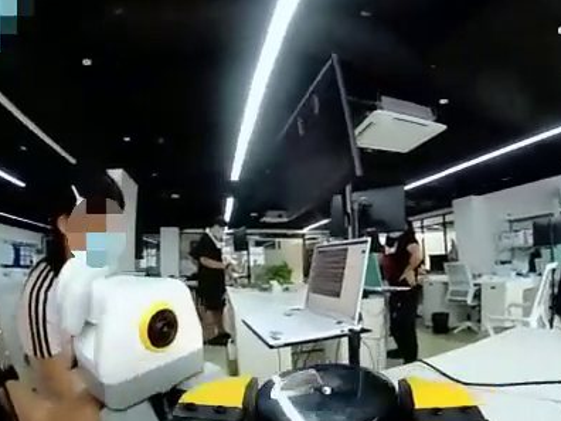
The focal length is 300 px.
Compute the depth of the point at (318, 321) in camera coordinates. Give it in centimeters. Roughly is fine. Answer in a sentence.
The z-distance from the camera to the point at (318, 321) is 85 centimeters.
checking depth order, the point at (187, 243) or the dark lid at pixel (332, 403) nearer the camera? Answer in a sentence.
In the depth comparison of the point at (187, 243) and the dark lid at pixel (332, 403), the closer one is the dark lid at pixel (332, 403).
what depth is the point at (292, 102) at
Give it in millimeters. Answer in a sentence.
The distance between the lens and the point at (292, 102) is 3456 millimeters.
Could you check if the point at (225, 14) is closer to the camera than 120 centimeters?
No.
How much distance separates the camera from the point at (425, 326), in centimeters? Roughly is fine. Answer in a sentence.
The estimated depth of the point at (425, 326) from the camera is 379 centimeters.
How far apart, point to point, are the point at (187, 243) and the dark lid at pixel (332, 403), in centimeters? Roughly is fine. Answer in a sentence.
The distance of the point at (187, 243) from the dark lid at pixel (332, 403) is about 607 centimeters.
